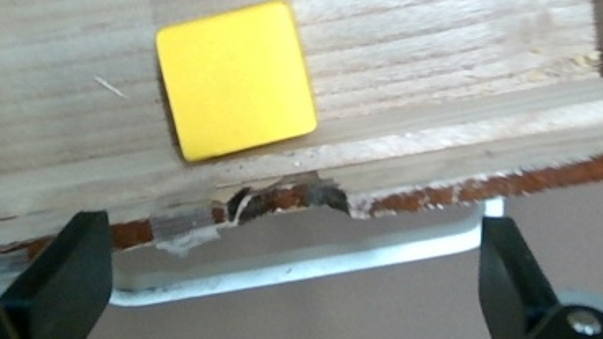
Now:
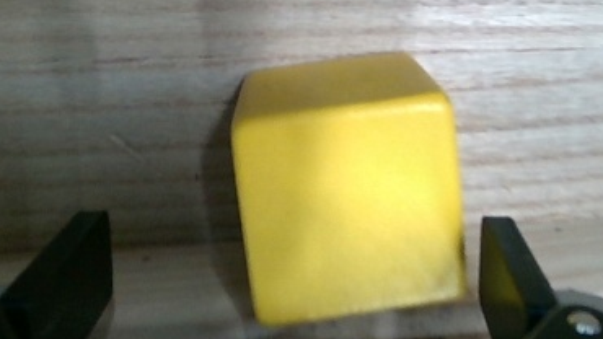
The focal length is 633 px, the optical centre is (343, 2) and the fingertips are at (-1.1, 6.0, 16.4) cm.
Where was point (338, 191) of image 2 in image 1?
[224, 68]
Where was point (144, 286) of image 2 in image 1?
[122, 165]
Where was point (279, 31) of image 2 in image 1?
out of view
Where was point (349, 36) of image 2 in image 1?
out of view
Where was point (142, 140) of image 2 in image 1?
[117, 79]
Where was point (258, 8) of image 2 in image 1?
out of view
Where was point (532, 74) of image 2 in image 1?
[378, 3]
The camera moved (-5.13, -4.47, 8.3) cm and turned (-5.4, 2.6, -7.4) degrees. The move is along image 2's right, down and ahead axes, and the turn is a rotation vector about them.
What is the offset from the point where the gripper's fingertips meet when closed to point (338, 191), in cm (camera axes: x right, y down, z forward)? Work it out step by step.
Match in image 1: (224, 68)
Lens distortion: small
Without the rotation = (224, 68) rotated by (5.4, -2.6, 7.4) degrees = (191, -9)
Shift in y = -9 - 191 = -200 px
Pixels from centre = -9 - 2 = -11 px
Depth = (focal length × move down - pixels from centre × move ahead) / shift = (633 × (-4.47) - (-11) × 8.3) / (-200) = (-2829.51 - (-91.3)) / (-200) = -2738.21 / (-200) = 13.7 cm
Right of the camera = (x - centre x) × depth / focal length = (338 - 343) × 13.7 / 633 = -0.1 cm
Down from the camera = (y - centre y) × depth / focal length = (191 - 2) × 13.7 / 633 = 4.1 cm
Offset = (right, down, depth) - fingertips = (-0.1, 4.1, 13.7) - (-1.1, 6.0, 16.4) = (1.0, -1.9, -2.7) cm
Between the fingers? no
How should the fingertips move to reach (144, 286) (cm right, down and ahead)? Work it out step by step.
Match in image 1: (122, 165)
Lens distortion: small
Without the rotation = (122, 165) rotated by (5.4, -2.6, 7.4) degrees = (78, 74)
Shift in y = 74 - 286 = -212 px
Pixels from centre = 74 - 2 = 72 px
Depth = (focal length × move down - pixels from centre × move ahead) / shift = (633 × (-4.47) - 72 × 8.3) / (-212) = (-2829.51 - 597.6) / (-212) = -3427.11 / (-212) = 16.2 cm
Right of the camera = (x - centre x) × depth / focal length = (144 - 343) × 16.2 / 633 = -5.1 cm
Down from the camera = (y - centre y) × depth / focal length = (286 - 2) × 16.2 / 633 = 7.3 cm
Offset = (right, down, depth) - fingertips = (-5.1, 7.3, 16.2) - (-1.1, 6.0, 16.4) = (-4.0, 1.3, -0.2) cm
Between the fingers? maybe
